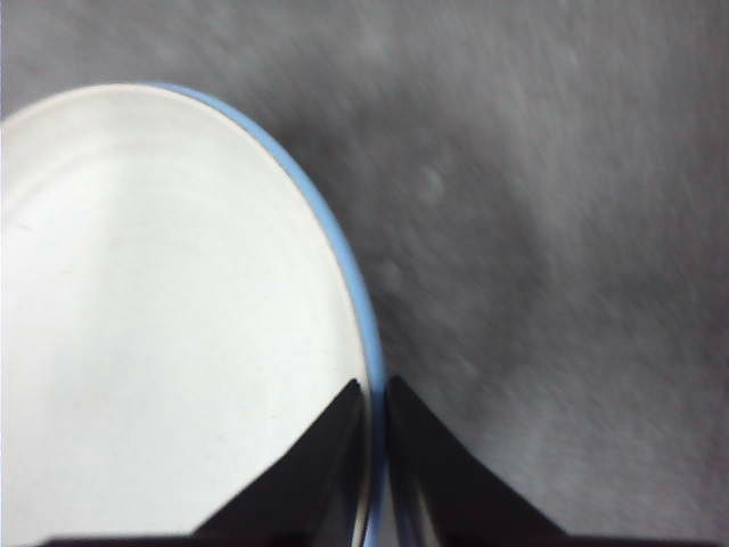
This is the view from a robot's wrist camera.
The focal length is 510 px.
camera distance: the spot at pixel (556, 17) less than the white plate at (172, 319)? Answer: no
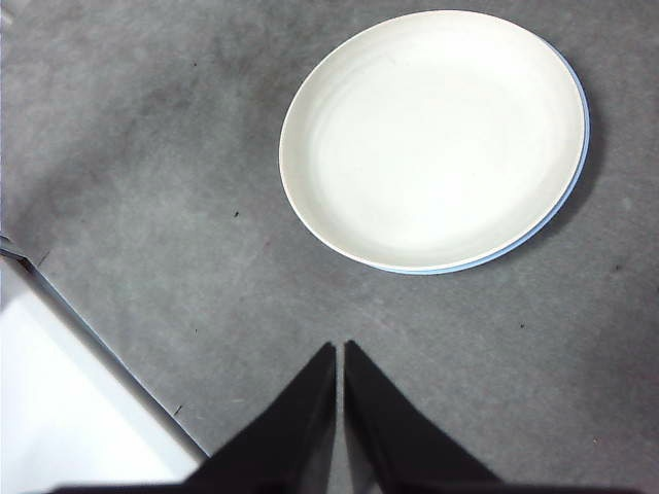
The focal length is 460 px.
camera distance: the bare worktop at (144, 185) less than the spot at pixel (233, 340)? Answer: no
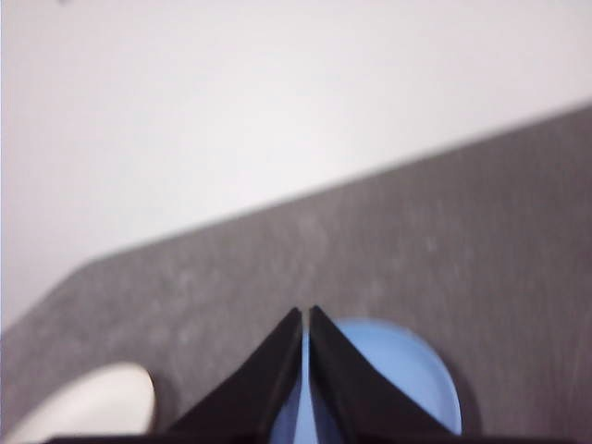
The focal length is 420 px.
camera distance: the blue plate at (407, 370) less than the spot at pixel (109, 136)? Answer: yes
